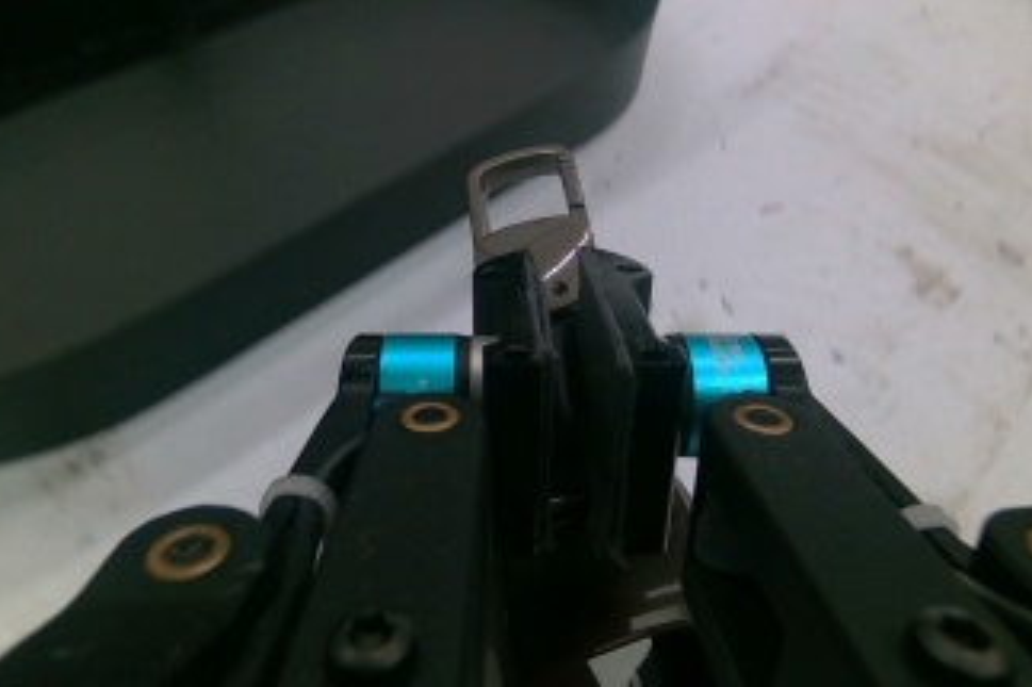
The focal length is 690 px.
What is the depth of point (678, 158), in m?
0.227
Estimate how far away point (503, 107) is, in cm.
23.6
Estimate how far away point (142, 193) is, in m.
0.206
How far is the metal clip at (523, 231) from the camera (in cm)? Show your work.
True size ≈ 2.3 cm
Opposite edges: (475, 240), (585, 221)
Apparent size = √((585 - 475)² + (240 - 221)²) = 112 px
Depth = focal length × true size / apparent size = 690 × 2.3 / 112 = 14.2 cm
